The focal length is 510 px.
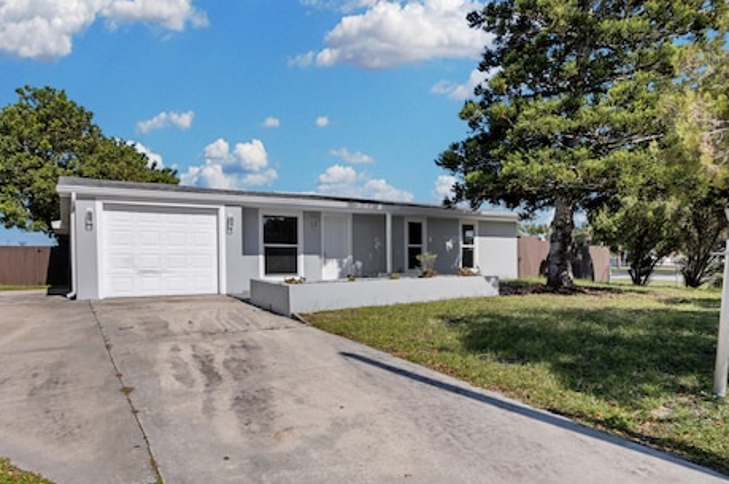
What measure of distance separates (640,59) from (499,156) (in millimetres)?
3865

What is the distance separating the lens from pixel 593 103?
13.5 m

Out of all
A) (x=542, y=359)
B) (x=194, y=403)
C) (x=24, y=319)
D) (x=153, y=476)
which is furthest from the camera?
(x=24, y=319)

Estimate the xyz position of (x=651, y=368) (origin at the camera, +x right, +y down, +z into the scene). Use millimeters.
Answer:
(3187, 1444, 5989)

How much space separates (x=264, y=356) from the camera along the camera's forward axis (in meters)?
6.35

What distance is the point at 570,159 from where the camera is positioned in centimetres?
1239

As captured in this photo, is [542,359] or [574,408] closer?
[574,408]

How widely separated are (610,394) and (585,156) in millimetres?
8218

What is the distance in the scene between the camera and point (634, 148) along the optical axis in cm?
1342

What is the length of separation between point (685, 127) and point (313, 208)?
900cm

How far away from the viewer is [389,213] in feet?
47.3

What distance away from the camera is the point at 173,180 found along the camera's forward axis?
31.0 metres

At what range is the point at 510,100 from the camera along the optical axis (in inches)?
549

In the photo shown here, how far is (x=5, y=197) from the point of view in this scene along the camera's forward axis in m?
21.0

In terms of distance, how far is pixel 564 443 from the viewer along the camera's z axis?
401 centimetres

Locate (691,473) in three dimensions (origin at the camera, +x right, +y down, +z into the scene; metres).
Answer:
(2.21, 1.59, 3.62)

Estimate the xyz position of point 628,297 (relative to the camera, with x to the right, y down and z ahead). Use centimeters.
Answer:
(628, 139, 1296)

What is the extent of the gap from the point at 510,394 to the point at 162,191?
8816 mm

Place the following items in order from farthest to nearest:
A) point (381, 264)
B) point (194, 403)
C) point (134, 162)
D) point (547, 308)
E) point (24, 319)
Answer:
1. point (134, 162)
2. point (381, 264)
3. point (547, 308)
4. point (24, 319)
5. point (194, 403)

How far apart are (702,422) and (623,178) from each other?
8.34 m

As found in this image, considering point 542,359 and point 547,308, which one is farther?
point 547,308

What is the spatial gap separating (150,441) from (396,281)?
7.61 metres
